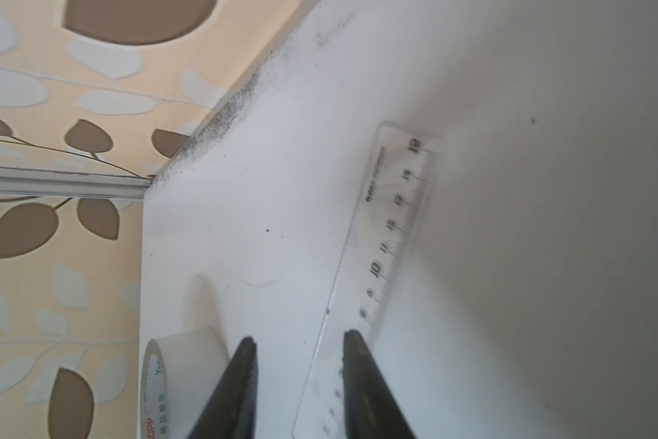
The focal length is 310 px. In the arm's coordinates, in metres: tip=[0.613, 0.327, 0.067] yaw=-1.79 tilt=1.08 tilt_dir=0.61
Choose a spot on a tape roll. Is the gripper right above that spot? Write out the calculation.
Tape roll: pixel (186, 359)
Where the gripper would land: (394, 329)
Offset right in the image ≈ -0.155 m
Offset up in the image ≈ -0.047 m
Image right, in the arm's axes = (cos(yaw), sin(yaw)) = (cos(-1.79), sin(-1.79)) = (-0.217, -0.976)
Image up, in the arm's axes = (-sin(yaw), cos(yaw)) = (0.976, -0.217)
Move = offset right · image right + offset up · image up = -0.155 · (-0.217, -0.976) + (-0.047) · (0.976, -0.217) = (-0.012, 0.161) m
Goal = tip + move = (0.613, 0.327) + (-0.012, 0.161) = (0.601, 0.488) m
Distance to move = √((-0.012)² + 0.161²) = 0.161 m
Lined up (within 0.02 m)? 0.161 ≥ 0.02, so no
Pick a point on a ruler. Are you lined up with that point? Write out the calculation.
Ruler: pixel (400, 172)
Where the gripper would land: (394, 329)
Offset right in the image ≈ 0.009 m
Offset up in the image ≈ 0.058 m
Image right, in the arm's axes = (cos(yaw), sin(yaw)) = (cos(-1.79), sin(-1.79)) = (-0.217, -0.976)
Image up, in the arm's axes = (-sin(yaw), cos(yaw)) = (0.976, -0.217)
Move = offset right · image right + offset up · image up = 0.009 · (-0.217, -0.976) + 0.058 · (0.976, -0.217) = (0.055, -0.021) m
Goal = tip + move = (0.613, 0.327) + (0.055, -0.021) = (0.668, 0.306) m
Distance to move = √(0.055² + (-0.021)²) = 0.059 m
Lined up (within 0.02 m)? 0.059 ≥ 0.02, so no
